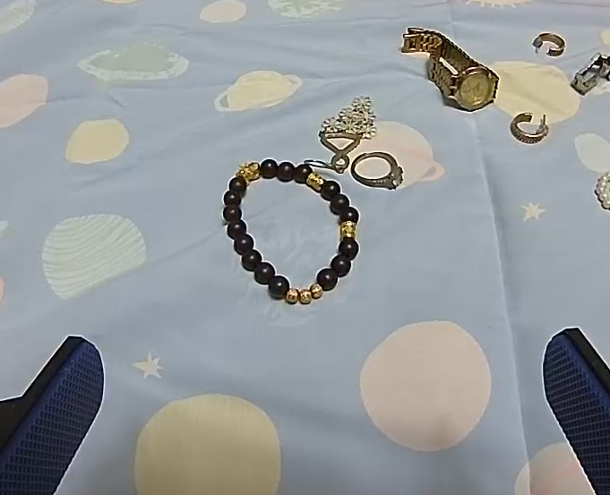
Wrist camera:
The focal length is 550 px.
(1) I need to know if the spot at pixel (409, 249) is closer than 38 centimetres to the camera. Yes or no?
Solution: Yes
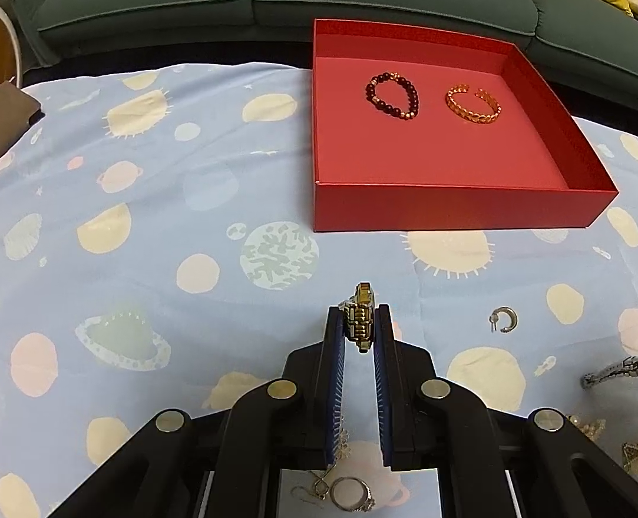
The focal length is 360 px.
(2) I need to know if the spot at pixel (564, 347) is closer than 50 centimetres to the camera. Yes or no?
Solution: Yes
